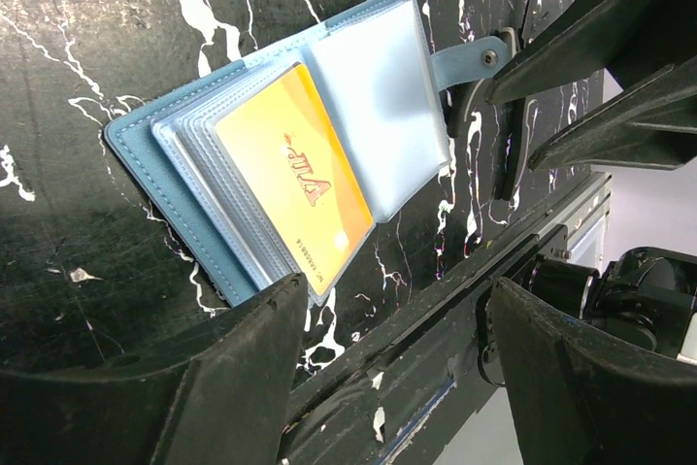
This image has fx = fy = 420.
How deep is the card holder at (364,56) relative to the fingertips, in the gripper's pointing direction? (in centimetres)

Close to 10.3 centimetres.

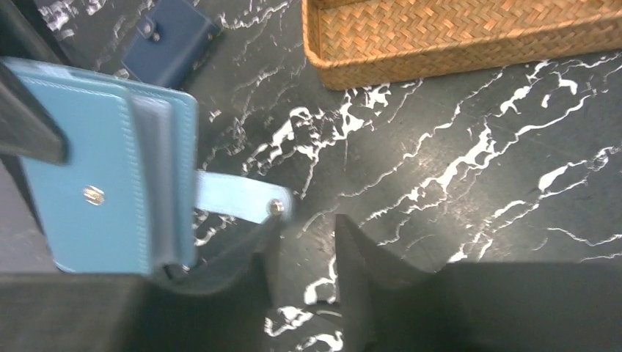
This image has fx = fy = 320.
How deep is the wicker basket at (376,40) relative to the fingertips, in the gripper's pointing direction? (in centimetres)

Close to 21.2 centimetres.

